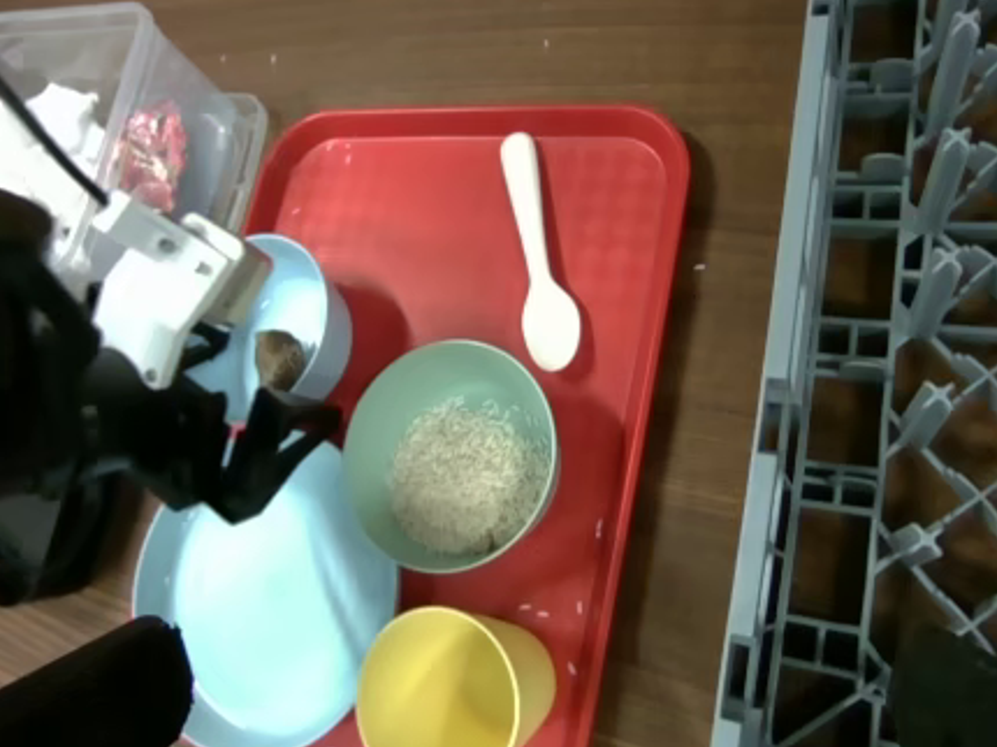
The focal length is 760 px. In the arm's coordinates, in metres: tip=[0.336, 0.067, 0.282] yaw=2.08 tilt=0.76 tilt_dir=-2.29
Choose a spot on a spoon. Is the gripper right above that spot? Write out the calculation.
Spoon: pixel (550, 312)
Where the gripper would land: (722, 614)
Error right in the picture ≈ -0.083 m
Error up in the picture ≈ 0.161 m
Picture right, in the arm's axes = (cos(yaw), sin(yaw)) = (cos(2.08), sin(2.08)) = (-0.487, 0.873)
Picture up, in the arm's axes = (-sin(yaw), cos(yaw)) = (-0.873, -0.487)
Move = error right · picture right + error up · picture up = -0.083 · (-0.487, 0.873) + 0.161 · (-0.873, -0.487) = (-0.100, -0.151) m
Goal = tip + move = (0.336, 0.067) + (-0.100, -0.151) = (0.236, -0.084) m
Distance to move = √((-0.100)² + (-0.151)²) = 0.181 m
Lined up (within 0.02 m)? 0.181 ≥ 0.02, so no
